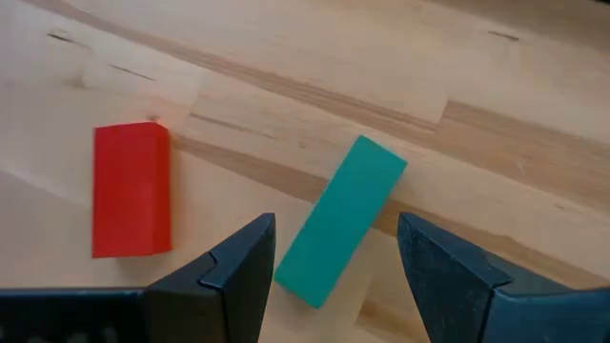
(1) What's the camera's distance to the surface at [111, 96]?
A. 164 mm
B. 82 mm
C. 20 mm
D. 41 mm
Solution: A
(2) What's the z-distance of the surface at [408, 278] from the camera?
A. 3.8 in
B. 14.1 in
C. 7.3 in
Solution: A
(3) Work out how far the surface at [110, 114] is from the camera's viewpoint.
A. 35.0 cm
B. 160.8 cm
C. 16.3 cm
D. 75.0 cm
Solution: C
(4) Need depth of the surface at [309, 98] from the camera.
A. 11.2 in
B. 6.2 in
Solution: B
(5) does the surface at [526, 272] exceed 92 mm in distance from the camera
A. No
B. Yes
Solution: A
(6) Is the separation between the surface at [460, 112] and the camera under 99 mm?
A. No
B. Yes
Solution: A
